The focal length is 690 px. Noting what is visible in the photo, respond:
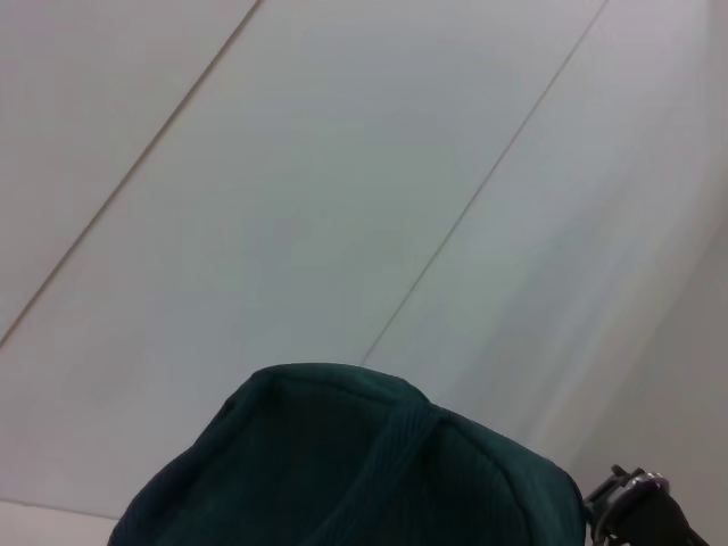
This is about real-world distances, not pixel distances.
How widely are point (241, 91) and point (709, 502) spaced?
1481mm

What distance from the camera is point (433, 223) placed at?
714 mm

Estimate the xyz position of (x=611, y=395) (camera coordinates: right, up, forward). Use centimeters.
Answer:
(58.8, -27.6, 161.2)

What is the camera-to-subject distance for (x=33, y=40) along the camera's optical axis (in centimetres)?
35.9

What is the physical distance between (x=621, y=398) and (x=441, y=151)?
3.865ft

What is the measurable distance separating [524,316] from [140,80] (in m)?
0.73

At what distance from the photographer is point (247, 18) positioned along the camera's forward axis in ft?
1.45

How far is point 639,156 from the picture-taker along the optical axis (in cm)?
108.1

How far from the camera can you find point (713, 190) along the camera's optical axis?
1.51 meters

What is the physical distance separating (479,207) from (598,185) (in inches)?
12.62

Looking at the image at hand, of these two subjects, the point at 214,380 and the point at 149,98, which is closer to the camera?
the point at 149,98

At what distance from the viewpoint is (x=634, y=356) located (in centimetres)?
161.8

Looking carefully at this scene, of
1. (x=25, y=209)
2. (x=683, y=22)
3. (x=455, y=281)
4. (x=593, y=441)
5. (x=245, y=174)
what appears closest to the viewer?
(x=25, y=209)

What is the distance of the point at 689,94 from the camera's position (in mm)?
1128

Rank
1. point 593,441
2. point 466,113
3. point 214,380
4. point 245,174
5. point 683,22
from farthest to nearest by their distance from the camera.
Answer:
point 593,441 → point 683,22 → point 466,113 → point 214,380 → point 245,174

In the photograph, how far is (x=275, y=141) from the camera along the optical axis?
505 mm

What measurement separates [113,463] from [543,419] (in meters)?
0.93

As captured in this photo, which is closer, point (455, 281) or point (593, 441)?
point (455, 281)

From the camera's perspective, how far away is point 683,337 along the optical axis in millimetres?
1647

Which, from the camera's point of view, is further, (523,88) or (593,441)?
(593,441)

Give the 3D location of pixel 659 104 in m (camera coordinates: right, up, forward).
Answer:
(0.451, 0.256, 1.043)

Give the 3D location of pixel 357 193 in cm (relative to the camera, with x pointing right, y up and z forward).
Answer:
(0.1, 7.1, 60.0)

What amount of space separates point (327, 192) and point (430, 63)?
14.6 cm
